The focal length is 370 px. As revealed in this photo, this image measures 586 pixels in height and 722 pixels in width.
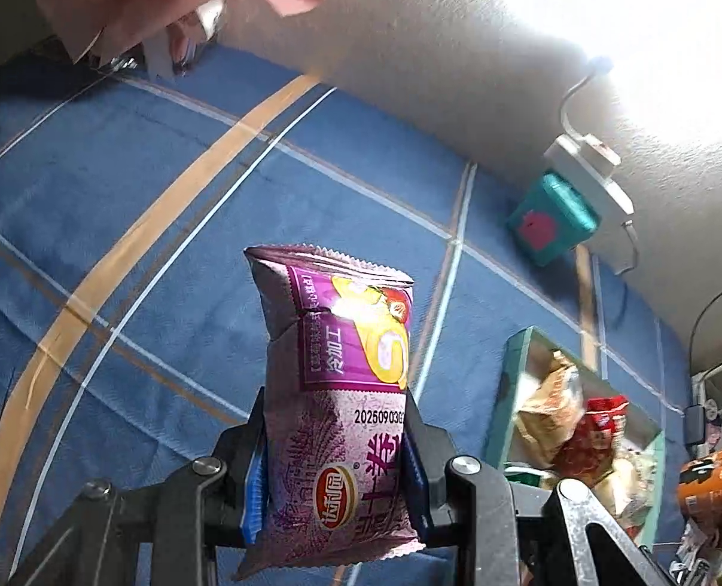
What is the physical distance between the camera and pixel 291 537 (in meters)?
0.08

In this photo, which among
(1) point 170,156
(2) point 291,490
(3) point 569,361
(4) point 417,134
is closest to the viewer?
(2) point 291,490

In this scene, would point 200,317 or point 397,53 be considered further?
point 397,53

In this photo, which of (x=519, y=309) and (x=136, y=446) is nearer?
(x=136, y=446)

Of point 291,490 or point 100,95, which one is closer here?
point 291,490

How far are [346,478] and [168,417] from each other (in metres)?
0.15

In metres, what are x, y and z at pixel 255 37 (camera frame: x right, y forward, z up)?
(-0.128, 0.376, 0.331)

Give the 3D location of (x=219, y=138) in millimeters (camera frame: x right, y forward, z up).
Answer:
(-128, 301, 145)

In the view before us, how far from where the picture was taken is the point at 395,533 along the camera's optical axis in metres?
0.09

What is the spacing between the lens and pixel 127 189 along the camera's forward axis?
242 mm

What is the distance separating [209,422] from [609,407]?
292 millimetres

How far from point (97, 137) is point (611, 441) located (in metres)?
0.51

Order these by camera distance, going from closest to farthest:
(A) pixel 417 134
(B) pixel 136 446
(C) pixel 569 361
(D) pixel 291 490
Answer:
(D) pixel 291 490
(B) pixel 136 446
(C) pixel 569 361
(A) pixel 417 134

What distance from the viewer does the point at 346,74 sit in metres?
0.40

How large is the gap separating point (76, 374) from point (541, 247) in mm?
442

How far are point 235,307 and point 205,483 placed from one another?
179 mm

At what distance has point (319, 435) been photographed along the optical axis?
8.3cm

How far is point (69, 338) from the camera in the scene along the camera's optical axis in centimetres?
17.8

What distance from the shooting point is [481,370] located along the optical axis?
11.45 inches

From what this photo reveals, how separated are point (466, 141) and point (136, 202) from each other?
378 millimetres

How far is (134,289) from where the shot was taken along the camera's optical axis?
21.2cm

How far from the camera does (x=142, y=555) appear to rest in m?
0.13

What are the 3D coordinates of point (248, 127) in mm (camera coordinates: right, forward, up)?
(-107, 321, 163)
